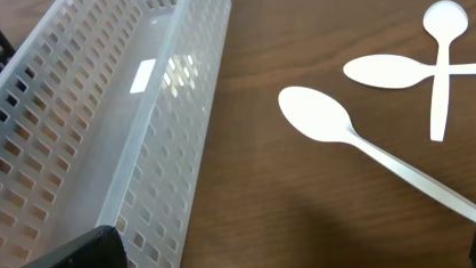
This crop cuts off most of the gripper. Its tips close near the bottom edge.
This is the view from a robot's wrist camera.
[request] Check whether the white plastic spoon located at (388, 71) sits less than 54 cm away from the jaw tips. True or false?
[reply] True.
